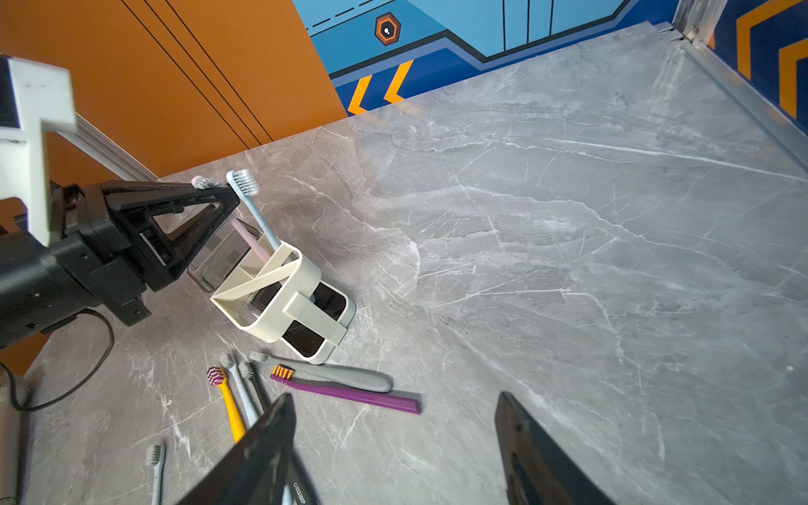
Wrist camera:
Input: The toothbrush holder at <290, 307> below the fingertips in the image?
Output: No.
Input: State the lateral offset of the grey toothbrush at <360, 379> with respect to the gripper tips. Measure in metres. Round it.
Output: It comes to 0.04 m left.
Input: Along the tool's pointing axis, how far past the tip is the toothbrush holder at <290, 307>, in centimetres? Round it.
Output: Approximately 14 cm.
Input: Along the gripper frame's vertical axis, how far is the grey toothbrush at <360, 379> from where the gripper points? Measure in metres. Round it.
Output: Go 0.16 m down.
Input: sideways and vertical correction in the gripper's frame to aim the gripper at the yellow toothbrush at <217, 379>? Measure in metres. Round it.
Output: Go 0.22 m left and 0.20 m down.
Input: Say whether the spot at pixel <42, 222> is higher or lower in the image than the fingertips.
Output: The spot at pixel <42, 222> is higher in the image.
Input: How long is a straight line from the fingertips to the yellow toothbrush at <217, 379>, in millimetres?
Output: Around 343 mm to the yellow toothbrush at <217, 379>.
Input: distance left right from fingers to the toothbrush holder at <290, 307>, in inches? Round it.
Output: Close to 4 in left.
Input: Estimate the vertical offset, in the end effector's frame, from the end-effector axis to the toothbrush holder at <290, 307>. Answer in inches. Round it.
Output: The gripper should go 3 in down.
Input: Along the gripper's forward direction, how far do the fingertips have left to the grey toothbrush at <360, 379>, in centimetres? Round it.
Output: Roughly 14 cm.
